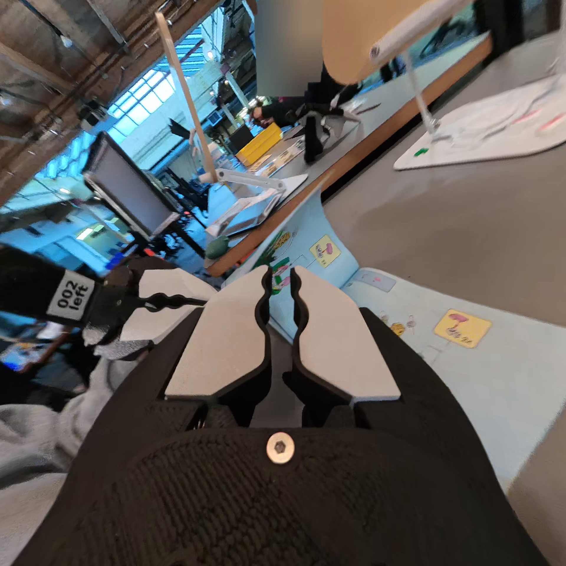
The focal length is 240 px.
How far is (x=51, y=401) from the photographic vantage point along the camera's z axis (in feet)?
4.679

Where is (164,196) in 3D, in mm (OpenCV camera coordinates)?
(-396, -290, 794)

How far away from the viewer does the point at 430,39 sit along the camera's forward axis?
3.403m

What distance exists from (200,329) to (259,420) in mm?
191

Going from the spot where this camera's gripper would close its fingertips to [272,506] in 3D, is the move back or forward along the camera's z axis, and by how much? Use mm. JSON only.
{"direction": "back", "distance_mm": 103}

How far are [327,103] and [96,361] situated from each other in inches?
112.38

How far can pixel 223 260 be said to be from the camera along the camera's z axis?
516mm

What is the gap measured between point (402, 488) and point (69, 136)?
22.501 feet

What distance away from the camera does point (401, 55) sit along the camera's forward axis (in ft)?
1.076

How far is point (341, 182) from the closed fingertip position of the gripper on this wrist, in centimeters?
49.3

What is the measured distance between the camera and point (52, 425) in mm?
268

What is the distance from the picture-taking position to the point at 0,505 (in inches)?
6.72

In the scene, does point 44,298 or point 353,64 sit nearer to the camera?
point 44,298

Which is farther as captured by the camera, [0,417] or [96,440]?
[0,417]

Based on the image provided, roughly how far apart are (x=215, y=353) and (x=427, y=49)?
511.2 centimetres

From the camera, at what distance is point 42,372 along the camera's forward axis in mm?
2466

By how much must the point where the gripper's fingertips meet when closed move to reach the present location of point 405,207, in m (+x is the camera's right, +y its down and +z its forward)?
(0.172, -0.098, 0.188)

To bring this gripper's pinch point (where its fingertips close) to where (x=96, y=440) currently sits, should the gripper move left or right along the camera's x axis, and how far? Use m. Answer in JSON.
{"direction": "left", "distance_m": 0.042}

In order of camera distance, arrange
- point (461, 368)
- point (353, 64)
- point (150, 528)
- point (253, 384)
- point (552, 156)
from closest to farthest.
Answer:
point (150, 528) < point (253, 384) < point (461, 368) < point (552, 156) < point (353, 64)

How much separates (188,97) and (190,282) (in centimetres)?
35.0

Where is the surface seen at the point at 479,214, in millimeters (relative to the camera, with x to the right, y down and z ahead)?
(204, -71, 246)

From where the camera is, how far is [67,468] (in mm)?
242

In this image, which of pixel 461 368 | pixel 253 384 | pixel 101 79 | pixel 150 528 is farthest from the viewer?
pixel 101 79

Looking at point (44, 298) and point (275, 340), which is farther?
point (275, 340)

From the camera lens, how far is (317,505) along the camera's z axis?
42 millimetres

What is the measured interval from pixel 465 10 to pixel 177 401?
5.135 meters

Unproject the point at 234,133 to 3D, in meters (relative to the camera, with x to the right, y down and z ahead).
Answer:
(-0.339, -1.046, 1.658)
